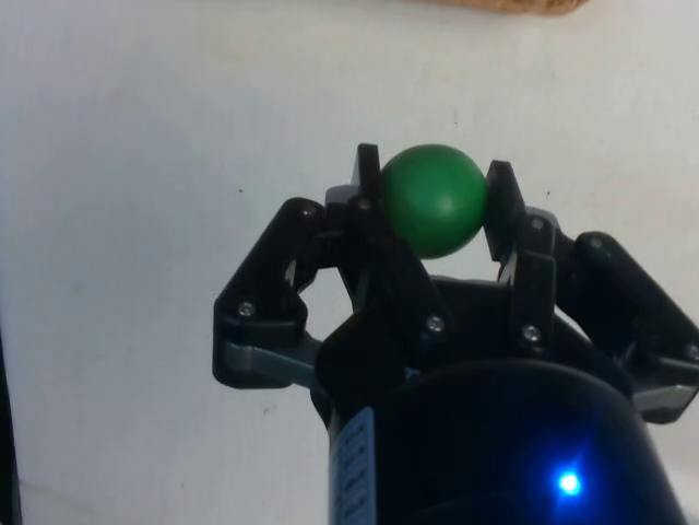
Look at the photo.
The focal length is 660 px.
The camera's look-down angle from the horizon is 60°.
